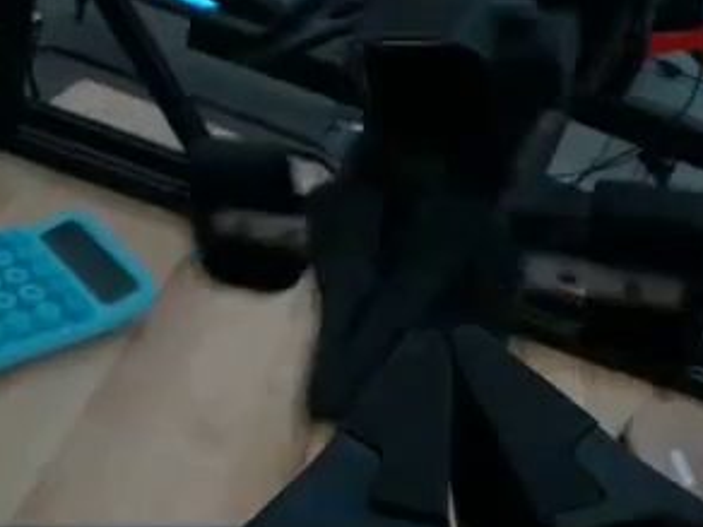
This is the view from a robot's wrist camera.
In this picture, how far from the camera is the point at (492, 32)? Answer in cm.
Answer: 24.3
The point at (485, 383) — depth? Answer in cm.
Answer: 8.6
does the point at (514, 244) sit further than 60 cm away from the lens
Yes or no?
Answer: no
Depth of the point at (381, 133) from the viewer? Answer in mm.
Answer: 265
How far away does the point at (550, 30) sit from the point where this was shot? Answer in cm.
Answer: 24.7
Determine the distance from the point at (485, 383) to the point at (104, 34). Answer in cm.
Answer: 306.5
